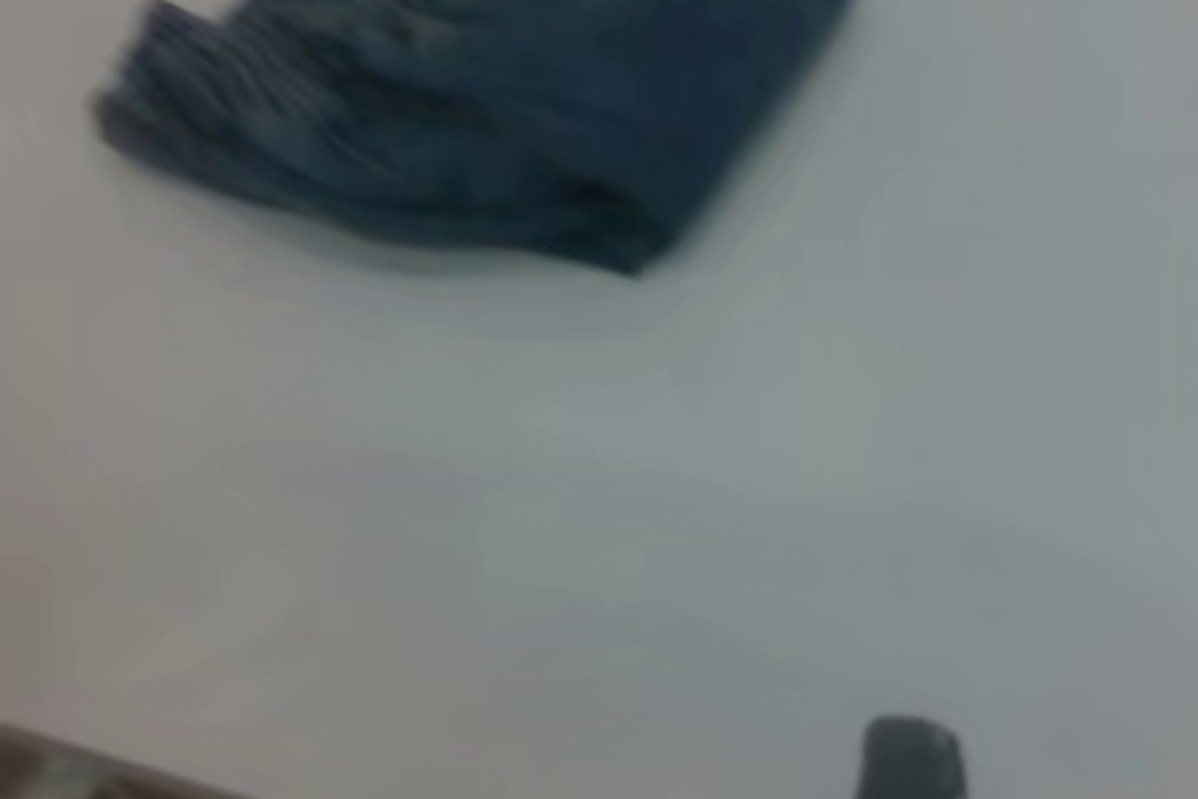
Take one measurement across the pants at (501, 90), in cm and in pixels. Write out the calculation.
Actual size ≈ 28.9 cm
Endpoints: (115, 74), (783, 102)
Size in the image = √((783 − 115)² + (102 − 74)²) = 669 px
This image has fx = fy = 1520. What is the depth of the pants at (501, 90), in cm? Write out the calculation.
Depth = focal length × actual size / size in the image = 1520 × 28.9 / 669 = 65.7 cm
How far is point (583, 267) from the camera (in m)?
0.617
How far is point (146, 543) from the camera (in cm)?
55.0
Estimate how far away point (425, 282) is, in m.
0.620
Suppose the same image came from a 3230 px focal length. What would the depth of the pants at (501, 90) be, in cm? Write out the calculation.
Depth = focal length × actual size / size in the image = 3230 × 28.9 / 669 = 139.5 cm
